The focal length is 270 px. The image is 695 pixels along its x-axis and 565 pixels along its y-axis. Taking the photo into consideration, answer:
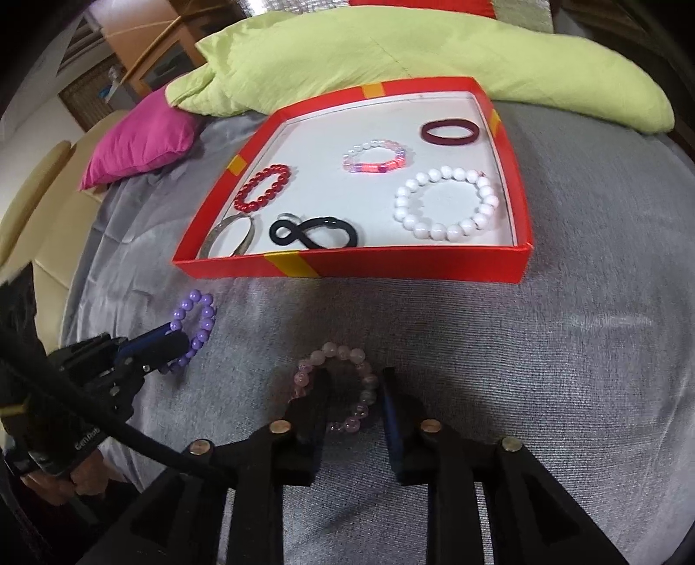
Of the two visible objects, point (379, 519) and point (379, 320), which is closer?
point (379, 519)

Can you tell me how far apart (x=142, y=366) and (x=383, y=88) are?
36.9cm

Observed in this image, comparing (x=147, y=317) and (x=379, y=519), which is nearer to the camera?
(x=379, y=519)

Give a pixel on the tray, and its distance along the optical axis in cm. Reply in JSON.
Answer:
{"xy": [391, 260], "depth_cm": 13.1}

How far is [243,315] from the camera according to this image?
0.173 meters

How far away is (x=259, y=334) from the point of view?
0.527ft

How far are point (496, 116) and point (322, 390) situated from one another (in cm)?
22.2

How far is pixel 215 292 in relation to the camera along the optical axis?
195 millimetres

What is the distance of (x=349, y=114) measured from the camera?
26.4 cm

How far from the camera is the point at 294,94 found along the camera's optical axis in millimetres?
297

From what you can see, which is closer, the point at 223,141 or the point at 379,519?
the point at 379,519

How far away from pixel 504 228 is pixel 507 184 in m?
0.037

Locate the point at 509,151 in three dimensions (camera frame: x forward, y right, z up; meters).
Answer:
(0.126, 0.099, 0.098)

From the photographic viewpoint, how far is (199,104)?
1.093ft

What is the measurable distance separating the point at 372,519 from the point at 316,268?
0.454 feet

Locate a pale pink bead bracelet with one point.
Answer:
(336, 384)

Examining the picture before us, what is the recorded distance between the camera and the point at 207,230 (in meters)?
0.232

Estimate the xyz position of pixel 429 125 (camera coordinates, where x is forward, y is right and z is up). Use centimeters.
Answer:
(19.4, 7.0, 16.3)

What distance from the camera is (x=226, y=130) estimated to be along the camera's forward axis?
1.330 feet
